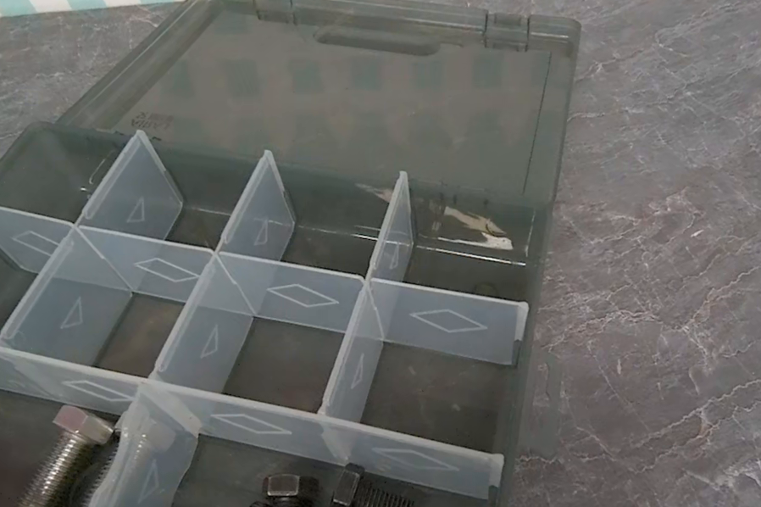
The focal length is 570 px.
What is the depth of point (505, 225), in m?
0.303
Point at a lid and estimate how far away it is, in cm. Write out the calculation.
Location: (362, 84)
Opposite edges: (128, 55), (565, 112)
Apparent size = sqrt((565 - 128)^2 + (112 - 55)^2) = 441 px
Real size ≈ 30.4 cm
Distance = focal length * real size / apparent size = 570 * 30.4 / 441 = 39.3 cm
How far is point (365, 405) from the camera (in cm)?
28.2
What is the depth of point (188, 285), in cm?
29.3
